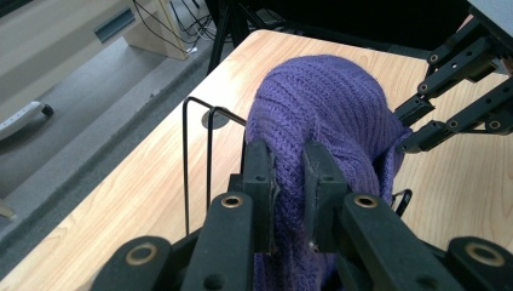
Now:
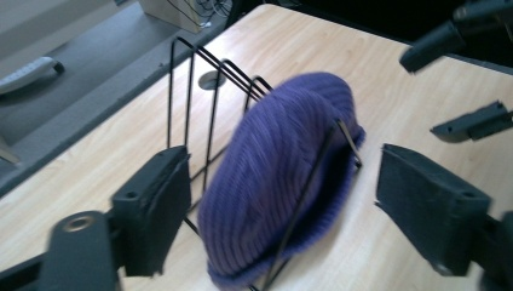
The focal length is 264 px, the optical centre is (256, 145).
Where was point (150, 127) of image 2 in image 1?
[157, 178]
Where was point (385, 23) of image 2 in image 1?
[371, 30]
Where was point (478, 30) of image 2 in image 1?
moved
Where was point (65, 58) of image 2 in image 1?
[54, 100]
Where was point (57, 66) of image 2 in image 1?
[45, 109]
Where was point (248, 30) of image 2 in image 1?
[245, 60]
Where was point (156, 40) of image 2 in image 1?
[144, 71]
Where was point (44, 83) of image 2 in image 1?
[33, 127]
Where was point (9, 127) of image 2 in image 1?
[0, 179]
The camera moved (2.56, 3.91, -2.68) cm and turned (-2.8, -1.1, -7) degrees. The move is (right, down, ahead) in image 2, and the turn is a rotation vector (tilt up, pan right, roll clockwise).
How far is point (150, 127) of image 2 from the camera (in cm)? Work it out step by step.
Same point in image 1: (157, 178)
Lens distortion: small
Corrected for the turn = (157, 178) rotated by (2.8, 1.1, 7) degrees = (161, 153)
Shift in y = 153 − 127 = 26 px
Pixels from centre = 153 − 145 = 8 px
Depth = (focal length × move down − pixels from centre × move ahead) ÷ shift = (264 × 3.91 − 8 × (-2.68)) ÷ 26 = (1032.24 − (-21.44)) ÷ 26 = 1053.68 ÷ 26 = 40.5 cm
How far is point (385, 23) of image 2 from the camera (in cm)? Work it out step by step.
Same point in image 1: (371, 30)
Lens distortion: small
Corrected for the turn = (371, 30) rotated by (2.8, 1.1, 7) degrees = (394, 29)
Shift in x = 394 − 385 = 9 px, too small to triangulate
Depth ≈ 123.5 cm
